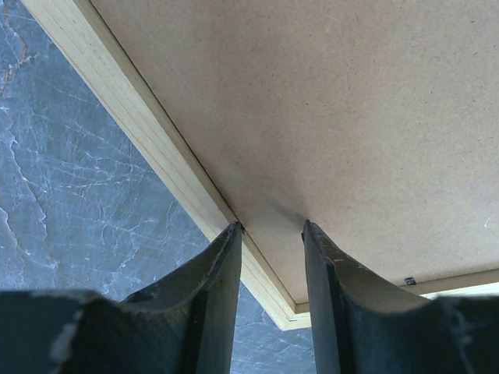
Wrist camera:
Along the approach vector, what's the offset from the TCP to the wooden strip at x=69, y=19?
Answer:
I'd say 0.9 in.
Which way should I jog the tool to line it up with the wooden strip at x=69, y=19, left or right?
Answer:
From what I can see, left.
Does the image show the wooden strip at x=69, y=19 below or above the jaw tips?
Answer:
The wooden strip at x=69, y=19 appears above the jaw tips in the image.
